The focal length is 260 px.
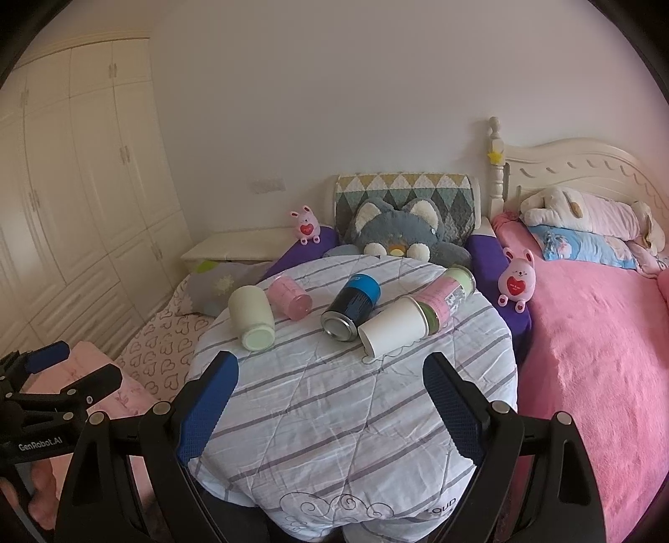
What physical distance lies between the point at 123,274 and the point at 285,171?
1389 millimetres

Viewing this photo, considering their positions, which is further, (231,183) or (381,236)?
(231,183)

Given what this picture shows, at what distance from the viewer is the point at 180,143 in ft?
5.060

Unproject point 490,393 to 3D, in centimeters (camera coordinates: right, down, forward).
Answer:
(21.5, 14.4, 27.6)

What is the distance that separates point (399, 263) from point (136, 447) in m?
0.595

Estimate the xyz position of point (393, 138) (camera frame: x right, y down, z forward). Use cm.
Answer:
(32.1, -74.9, 112.8)

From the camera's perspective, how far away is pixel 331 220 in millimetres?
1264

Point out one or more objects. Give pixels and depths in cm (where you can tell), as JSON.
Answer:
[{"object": "pink bed", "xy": [593, 334]}, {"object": "grey cat plush", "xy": [397, 229], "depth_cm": 102.5}, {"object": "dark blue can", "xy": [351, 305], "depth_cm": 40.3}, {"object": "striped quilt", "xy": [335, 402], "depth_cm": 32.1}, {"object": "small pink cup", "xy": [289, 297], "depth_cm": 46.0}, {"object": "pale green cup", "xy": [251, 320], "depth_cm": 40.7}]

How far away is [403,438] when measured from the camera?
0.257 meters

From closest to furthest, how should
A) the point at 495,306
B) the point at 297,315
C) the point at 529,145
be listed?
the point at 297,315 < the point at 495,306 < the point at 529,145

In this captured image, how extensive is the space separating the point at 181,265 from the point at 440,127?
2178 millimetres

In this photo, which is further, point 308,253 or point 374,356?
point 308,253

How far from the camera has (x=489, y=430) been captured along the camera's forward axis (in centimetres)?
6.1

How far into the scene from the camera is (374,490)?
0.209 m

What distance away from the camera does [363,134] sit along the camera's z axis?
1167 mm

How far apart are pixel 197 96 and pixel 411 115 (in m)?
1.455

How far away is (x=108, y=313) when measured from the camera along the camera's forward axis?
1.320 meters

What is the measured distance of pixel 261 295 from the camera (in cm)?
46.2
